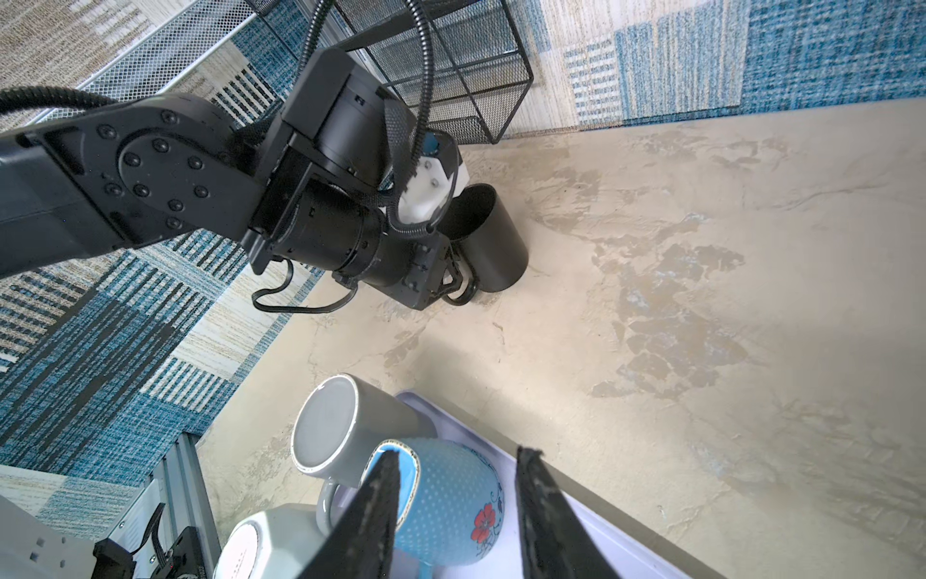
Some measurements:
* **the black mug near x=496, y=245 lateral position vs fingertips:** 0.046 m to the right
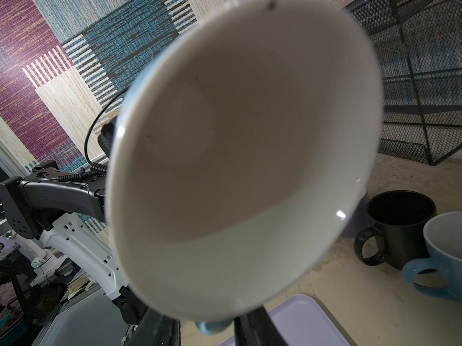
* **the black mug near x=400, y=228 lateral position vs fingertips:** 0.287 m to the right
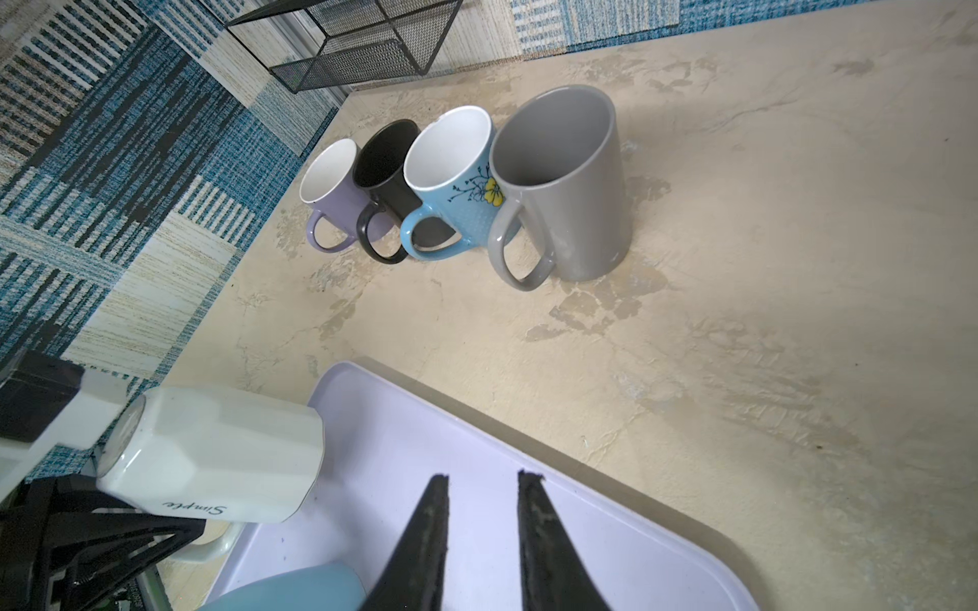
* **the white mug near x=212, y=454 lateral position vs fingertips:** 0.172 m to the left
